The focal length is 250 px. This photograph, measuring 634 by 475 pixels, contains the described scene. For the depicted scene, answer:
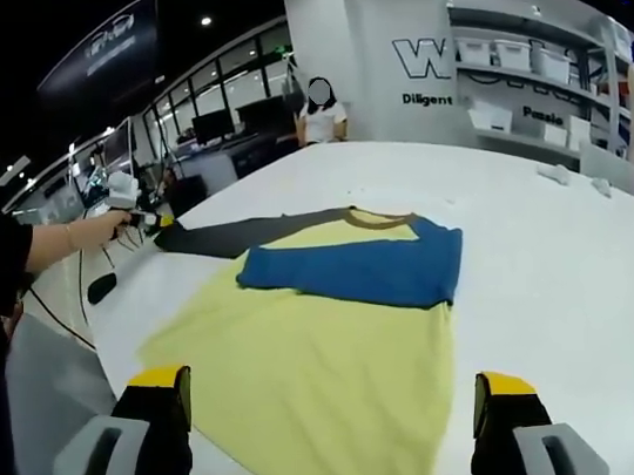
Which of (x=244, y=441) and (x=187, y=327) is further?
(x=187, y=327)

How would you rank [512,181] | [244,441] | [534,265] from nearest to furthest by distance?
[244,441]
[534,265]
[512,181]

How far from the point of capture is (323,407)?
0.577 feet

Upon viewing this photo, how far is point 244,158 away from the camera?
85.72 inches

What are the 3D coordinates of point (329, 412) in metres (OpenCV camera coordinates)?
(0.009, 0.147, 0.171)

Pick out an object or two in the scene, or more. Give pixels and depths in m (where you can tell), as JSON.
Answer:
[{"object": "garment", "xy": [326, 353], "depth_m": 0.225}, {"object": "white bench", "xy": [550, 259]}]

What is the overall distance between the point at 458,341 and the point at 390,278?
0.118 meters

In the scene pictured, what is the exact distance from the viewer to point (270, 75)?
3173 mm

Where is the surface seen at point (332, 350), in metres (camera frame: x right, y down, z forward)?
(0.015, 0.111, 0.227)

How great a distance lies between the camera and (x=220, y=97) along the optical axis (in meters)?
3.791

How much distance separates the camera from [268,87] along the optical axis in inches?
129.75

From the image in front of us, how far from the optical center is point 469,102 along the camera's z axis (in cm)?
160.2

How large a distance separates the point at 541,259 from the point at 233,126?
327.5 cm

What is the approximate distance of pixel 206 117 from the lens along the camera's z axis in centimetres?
246.4

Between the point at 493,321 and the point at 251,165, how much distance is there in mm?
2332

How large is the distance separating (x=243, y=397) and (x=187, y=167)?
2.786m

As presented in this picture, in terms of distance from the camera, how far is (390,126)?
94.99 inches

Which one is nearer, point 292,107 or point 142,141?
point 292,107
